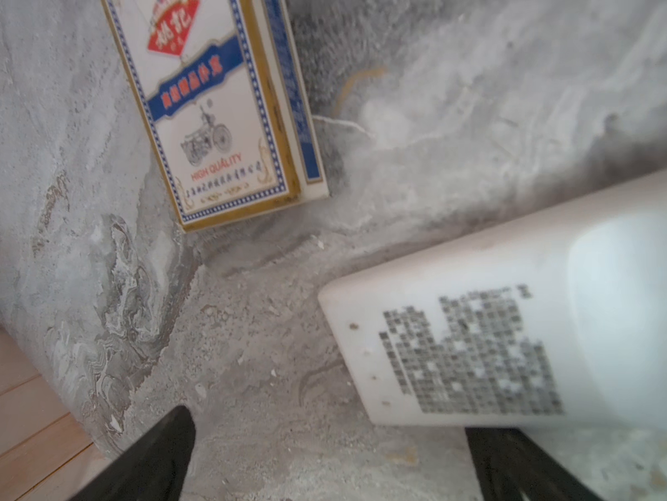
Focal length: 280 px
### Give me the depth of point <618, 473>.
8.0 centimetres

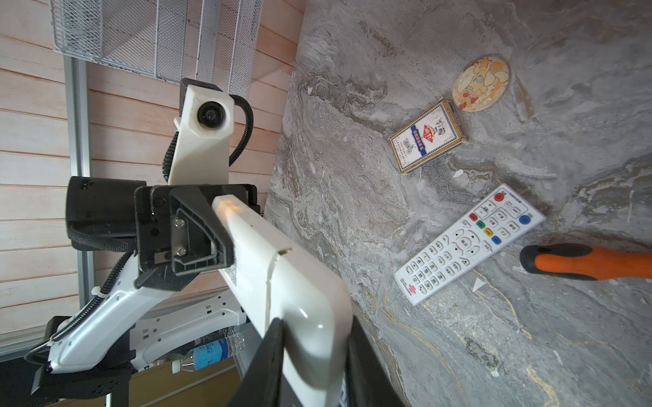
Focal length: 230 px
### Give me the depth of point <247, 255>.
11.8 centimetres

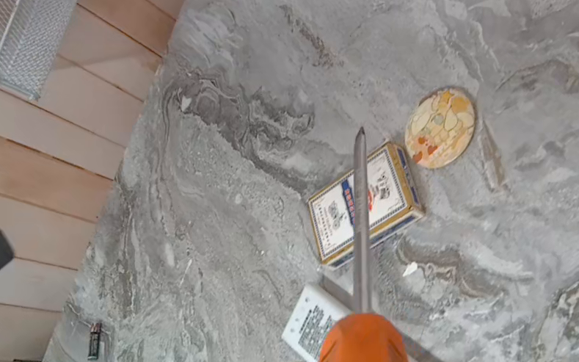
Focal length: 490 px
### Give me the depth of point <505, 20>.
35.8 centimetres

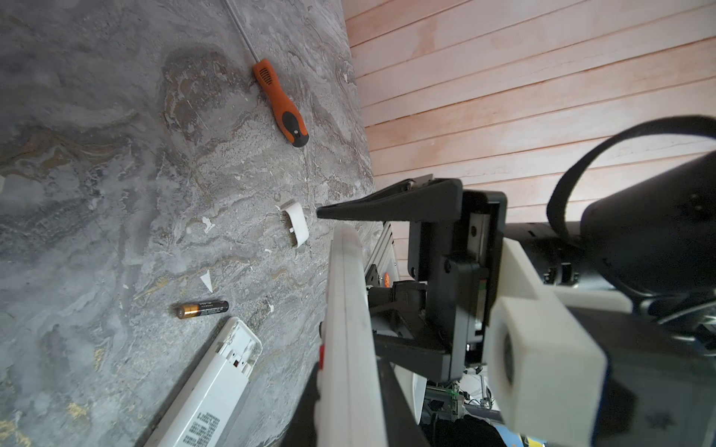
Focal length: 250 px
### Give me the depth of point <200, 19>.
23.9 centimetres

